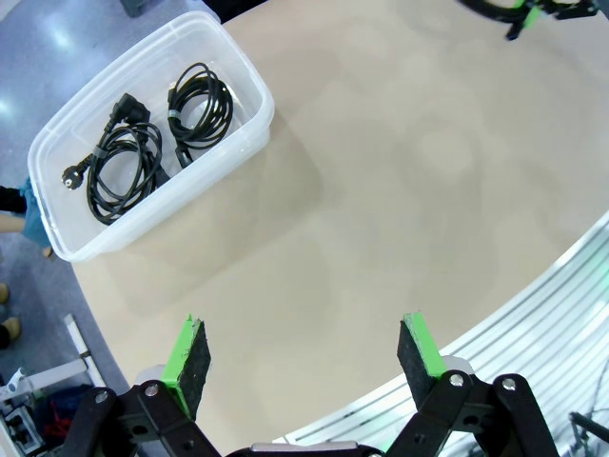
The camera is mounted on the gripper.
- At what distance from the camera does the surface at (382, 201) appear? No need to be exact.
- 0.45 meters.
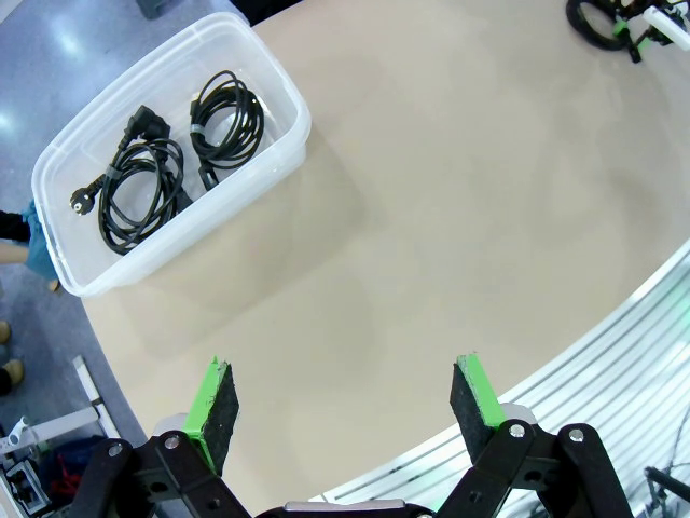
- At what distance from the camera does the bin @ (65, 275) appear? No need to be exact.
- 0.36 meters.
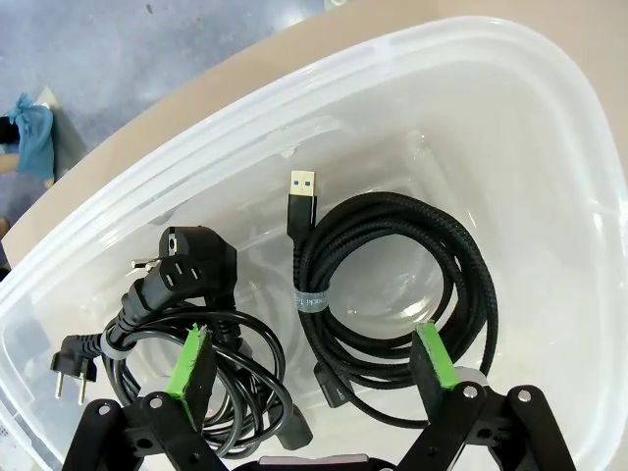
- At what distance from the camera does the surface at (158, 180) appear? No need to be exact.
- 0.10 meters.
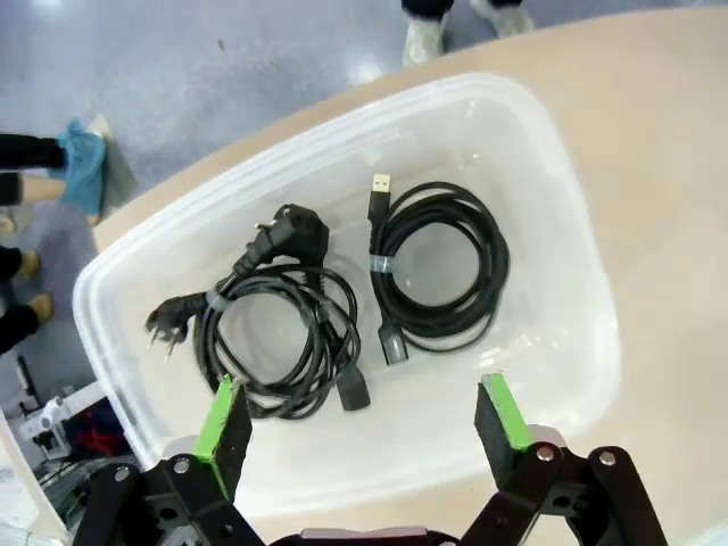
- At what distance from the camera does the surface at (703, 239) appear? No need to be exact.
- 0.28 meters.
